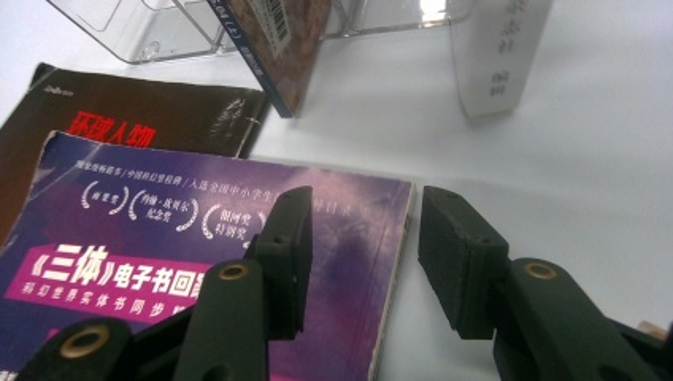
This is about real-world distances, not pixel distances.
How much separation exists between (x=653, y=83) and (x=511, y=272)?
95 millimetres

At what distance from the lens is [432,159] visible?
0.124m

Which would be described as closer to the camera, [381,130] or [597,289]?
[597,289]

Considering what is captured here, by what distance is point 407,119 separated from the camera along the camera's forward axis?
0.442 ft

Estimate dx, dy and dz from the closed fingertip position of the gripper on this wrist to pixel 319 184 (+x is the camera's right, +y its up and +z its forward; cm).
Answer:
(-1.5, 0.9, 1.2)

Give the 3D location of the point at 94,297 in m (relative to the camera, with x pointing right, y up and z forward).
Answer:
(-0.095, -0.042, 0.134)

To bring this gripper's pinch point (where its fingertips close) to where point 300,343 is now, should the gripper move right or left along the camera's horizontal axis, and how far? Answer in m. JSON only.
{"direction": "left", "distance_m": 0.020}

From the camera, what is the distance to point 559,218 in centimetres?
10.3

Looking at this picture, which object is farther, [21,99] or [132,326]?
[21,99]

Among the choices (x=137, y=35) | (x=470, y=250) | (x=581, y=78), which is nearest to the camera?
(x=470, y=250)

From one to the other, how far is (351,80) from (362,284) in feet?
0.297

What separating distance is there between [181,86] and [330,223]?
0.130m

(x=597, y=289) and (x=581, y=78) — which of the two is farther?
(x=581, y=78)

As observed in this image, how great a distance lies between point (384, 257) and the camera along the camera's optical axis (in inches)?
4.29

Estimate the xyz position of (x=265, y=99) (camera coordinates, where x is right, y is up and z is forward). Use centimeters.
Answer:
(-3.3, 4.4, 16.3)

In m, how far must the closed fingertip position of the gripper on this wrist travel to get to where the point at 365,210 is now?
0.005

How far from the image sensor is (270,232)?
2.94 inches

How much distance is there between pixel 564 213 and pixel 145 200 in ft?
0.501

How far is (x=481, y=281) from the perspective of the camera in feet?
0.222

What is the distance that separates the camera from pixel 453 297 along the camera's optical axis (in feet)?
0.240

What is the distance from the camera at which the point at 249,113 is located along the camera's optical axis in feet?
0.533

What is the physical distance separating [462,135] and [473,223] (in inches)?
2.35

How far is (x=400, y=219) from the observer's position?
113mm

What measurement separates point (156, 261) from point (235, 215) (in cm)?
3.6

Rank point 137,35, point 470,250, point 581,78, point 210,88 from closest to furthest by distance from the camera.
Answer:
point 470,250, point 581,78, point 210,88, point 137,35

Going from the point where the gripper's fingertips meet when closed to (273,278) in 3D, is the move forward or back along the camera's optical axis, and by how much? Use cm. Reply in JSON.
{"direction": "back", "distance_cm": 4.2}

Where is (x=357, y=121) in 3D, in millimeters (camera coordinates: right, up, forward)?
(9, 29, 142)
